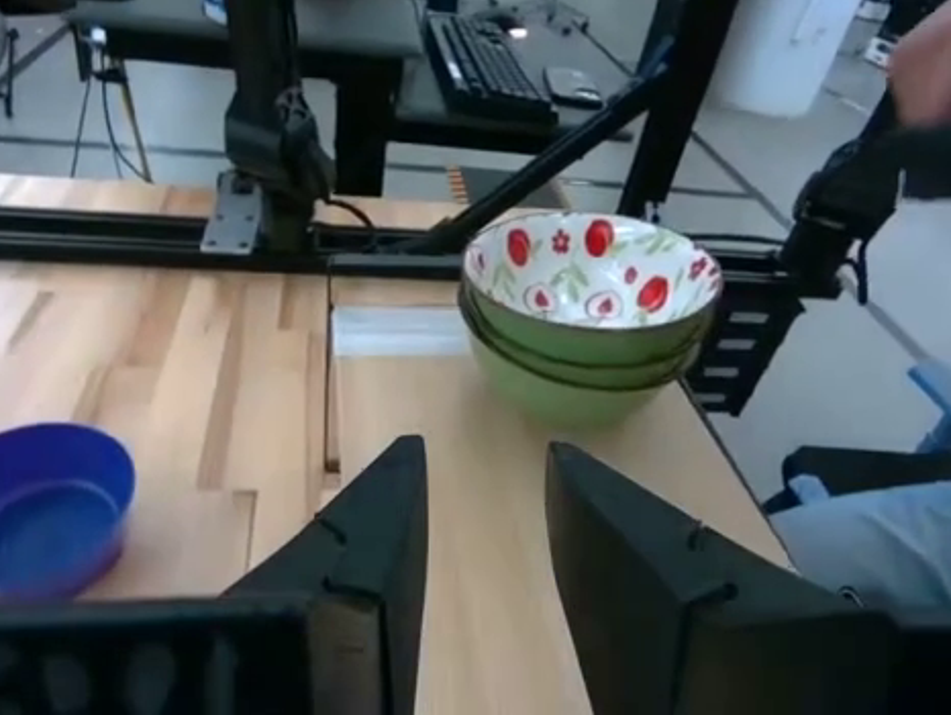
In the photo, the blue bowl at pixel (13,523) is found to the left of the gripper.
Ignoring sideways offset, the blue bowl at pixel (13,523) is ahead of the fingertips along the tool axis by 0.259 m.
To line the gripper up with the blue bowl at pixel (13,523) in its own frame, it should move 0.280 m to the left and 0.189 m down.
